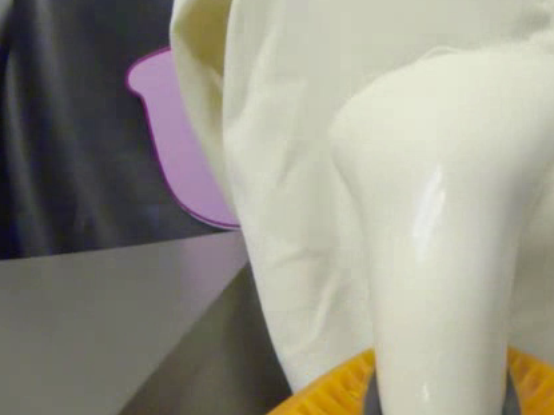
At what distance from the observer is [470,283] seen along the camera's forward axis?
10.3 cm

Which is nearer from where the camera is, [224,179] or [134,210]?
[224,179]

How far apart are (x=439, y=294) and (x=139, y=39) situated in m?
0.62

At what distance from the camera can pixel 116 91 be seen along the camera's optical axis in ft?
2.03

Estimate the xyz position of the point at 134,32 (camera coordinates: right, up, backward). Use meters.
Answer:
(-0.237, 0.278, -0.588)

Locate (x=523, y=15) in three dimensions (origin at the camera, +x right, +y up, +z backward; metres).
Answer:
(0.113, 0.109, -0.168)

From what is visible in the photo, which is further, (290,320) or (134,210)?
(134,210)

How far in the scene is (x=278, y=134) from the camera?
0.633 ft

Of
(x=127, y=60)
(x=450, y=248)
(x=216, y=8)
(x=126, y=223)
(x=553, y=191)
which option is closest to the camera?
(x=450, y=248)

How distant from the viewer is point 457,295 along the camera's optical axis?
103 millimetres

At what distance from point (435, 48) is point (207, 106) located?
0.392ft

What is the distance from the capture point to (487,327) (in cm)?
10.1

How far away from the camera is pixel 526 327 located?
0.17m

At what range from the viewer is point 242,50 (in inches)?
7.84

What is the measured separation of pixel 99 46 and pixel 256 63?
536 millimetres

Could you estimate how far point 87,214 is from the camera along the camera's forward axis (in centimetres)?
67.2

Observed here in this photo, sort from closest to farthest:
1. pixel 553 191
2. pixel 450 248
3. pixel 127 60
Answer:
pixel 450 248 → pixel 553 191 → pixel 127 60

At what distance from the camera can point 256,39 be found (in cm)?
19.7

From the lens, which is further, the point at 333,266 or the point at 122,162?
the point at 122,162

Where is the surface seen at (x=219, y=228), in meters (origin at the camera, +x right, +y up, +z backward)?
(-0.086, -0.036, -0.644)

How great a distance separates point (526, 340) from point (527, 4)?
0.19 metres

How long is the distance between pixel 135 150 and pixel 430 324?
0.61 metres

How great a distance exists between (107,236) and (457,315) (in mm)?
664
